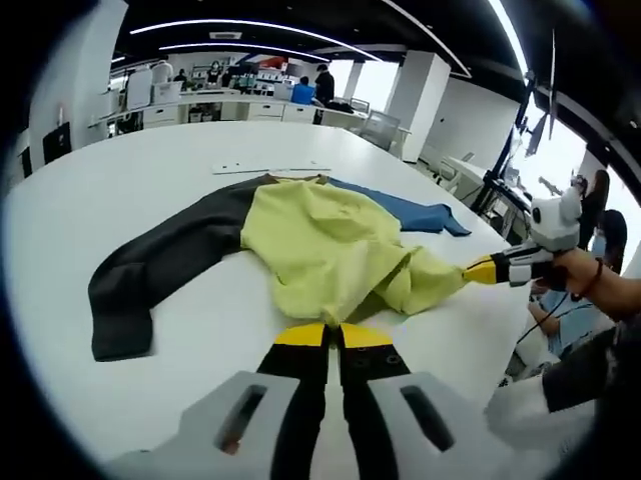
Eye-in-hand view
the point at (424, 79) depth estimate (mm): 3097
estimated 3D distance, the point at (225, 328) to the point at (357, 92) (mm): 6460
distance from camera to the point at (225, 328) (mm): 166
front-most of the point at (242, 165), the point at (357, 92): point at (242, 165)
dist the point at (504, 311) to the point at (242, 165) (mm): 621
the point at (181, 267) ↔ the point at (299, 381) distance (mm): 206
